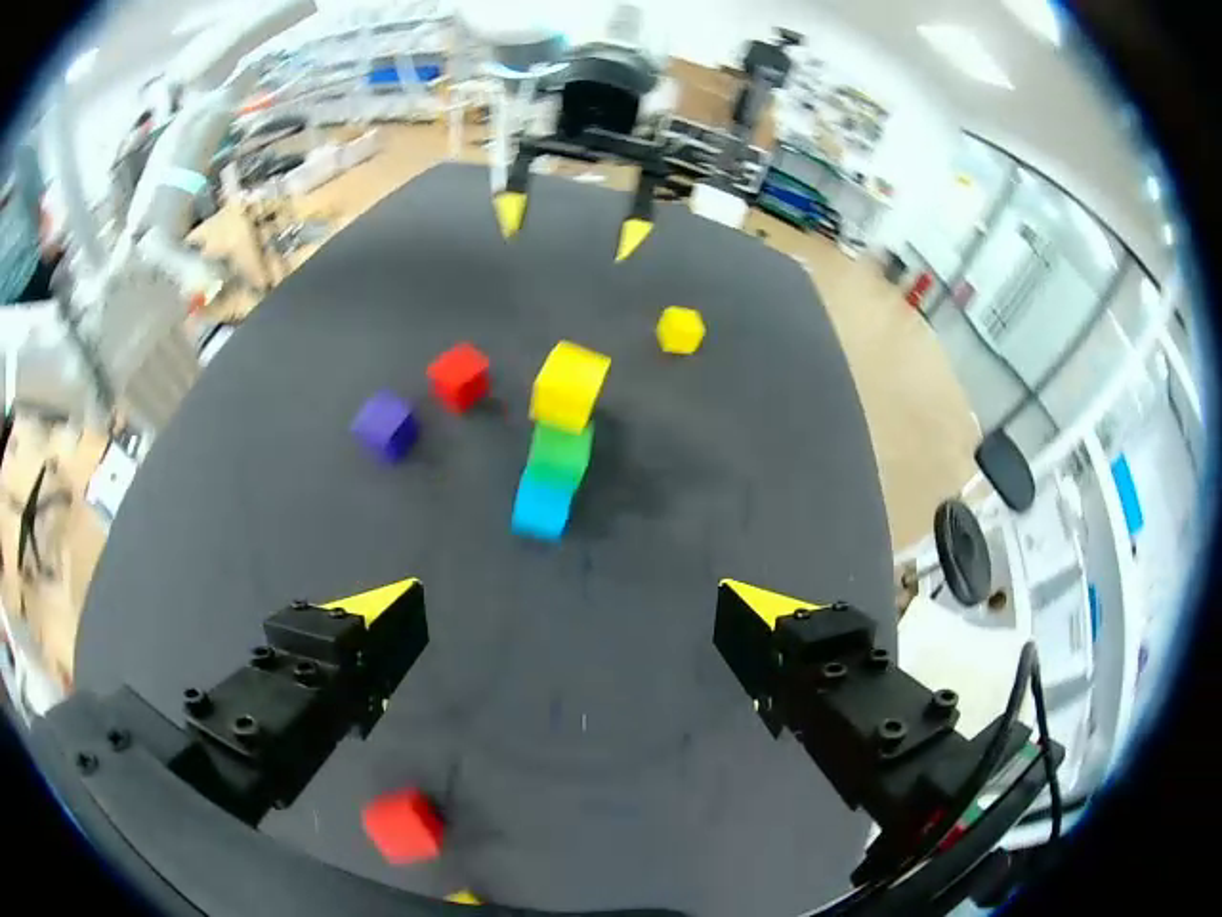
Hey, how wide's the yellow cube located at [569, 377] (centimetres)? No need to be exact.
3
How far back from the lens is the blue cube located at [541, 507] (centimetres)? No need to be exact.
23
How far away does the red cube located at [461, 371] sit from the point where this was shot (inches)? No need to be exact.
10
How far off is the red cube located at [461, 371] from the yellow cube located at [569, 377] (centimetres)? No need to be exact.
10
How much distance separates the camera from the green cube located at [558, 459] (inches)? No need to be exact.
8
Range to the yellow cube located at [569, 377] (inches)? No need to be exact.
8
